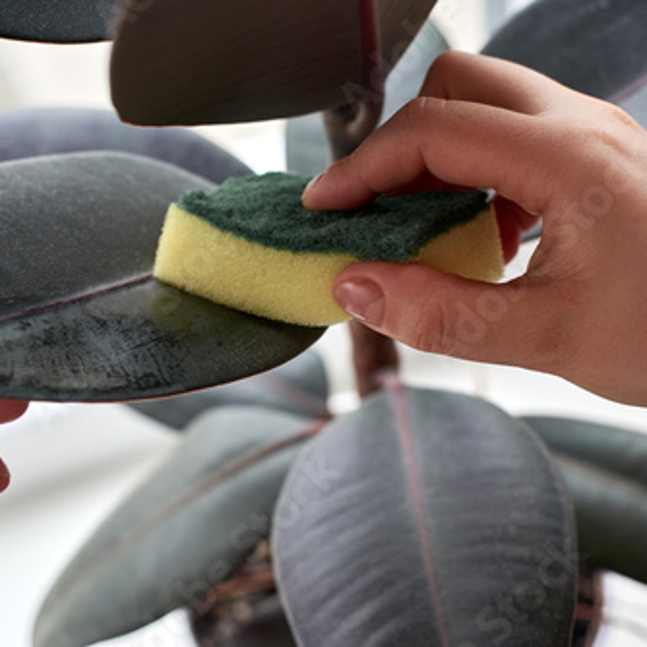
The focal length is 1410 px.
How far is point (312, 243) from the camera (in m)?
0.373
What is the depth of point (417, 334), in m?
0.371
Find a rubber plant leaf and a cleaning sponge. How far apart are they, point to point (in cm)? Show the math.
Rubber plant leaf: at (43, 289), depth ~ 36.2 cm
Cleaning sponge: at (312, 246), depth ~ 37.3 cm
Difference in the image plane ~ 7.1 cm
Depth difference = 37.3 - 36.2 = 1.1 cm
Straight-line distance = sqrt(difference in the image plane**2 + depth difference**2) = sqrt(7.1**2 + 1.1**2) = 7.2 cm
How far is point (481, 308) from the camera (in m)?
0.363
